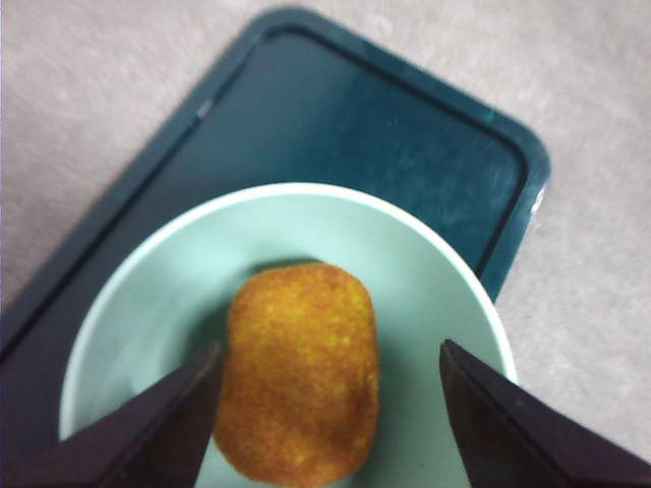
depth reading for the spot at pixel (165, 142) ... 20.8 centimetres
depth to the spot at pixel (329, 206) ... 15.0 centimetres
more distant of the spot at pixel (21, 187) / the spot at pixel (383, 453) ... the spot at pixel (21, 187)
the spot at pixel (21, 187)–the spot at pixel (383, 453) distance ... 18.5 centimetres
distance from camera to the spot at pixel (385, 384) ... 17.8 centimetres
